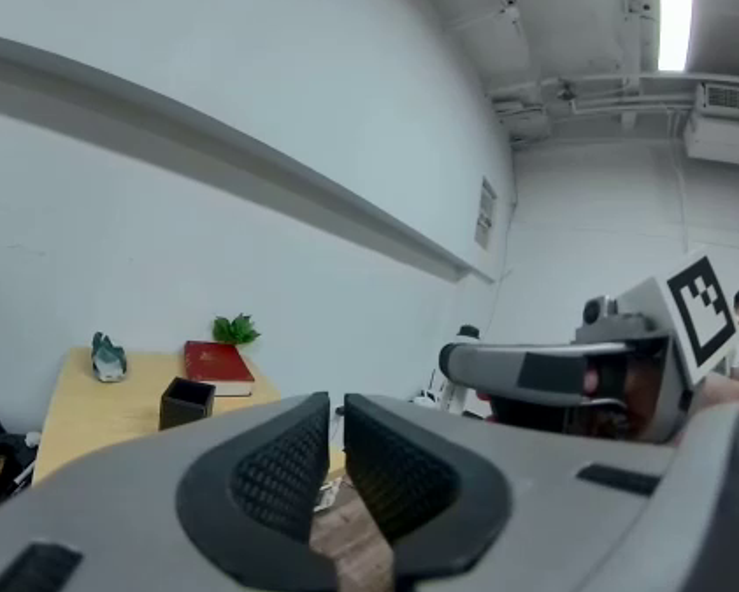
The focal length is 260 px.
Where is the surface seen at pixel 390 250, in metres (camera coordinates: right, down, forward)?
(0.126, -0.265, 1.532)

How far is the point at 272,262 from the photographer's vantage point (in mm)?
990

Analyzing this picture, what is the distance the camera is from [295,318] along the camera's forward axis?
3.715 ft

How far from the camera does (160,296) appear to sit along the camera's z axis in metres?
0.703

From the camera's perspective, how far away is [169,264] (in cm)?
70.3

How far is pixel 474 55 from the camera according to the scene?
5.419 feet

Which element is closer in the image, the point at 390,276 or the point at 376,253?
the point at 376,253

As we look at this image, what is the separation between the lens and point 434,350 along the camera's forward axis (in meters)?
2.252

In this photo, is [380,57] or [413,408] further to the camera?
[380,57]

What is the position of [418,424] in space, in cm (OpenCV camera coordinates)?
(1.7, 4.2, 8.4)

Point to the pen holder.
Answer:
[188,401]

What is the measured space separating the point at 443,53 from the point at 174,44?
1722mm

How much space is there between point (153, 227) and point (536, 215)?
324.9 centimetres

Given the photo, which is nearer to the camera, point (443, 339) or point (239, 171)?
point (239, 171)

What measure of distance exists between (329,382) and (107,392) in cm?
103.7

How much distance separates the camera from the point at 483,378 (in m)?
0.147

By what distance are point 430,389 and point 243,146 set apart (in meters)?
2.331

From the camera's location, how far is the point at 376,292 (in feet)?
4.960
